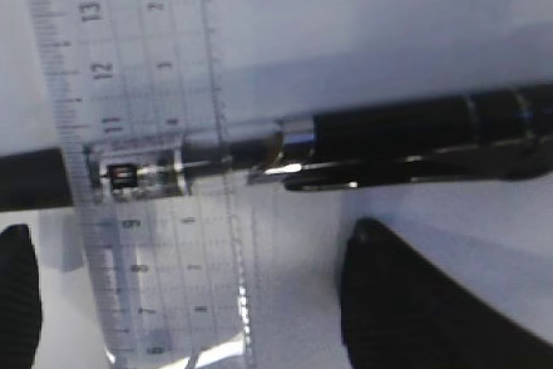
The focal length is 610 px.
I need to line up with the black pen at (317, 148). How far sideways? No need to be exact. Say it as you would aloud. Right by two centimetres.
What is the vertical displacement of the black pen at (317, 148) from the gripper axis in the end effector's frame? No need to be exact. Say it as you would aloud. Up by two centimetres.
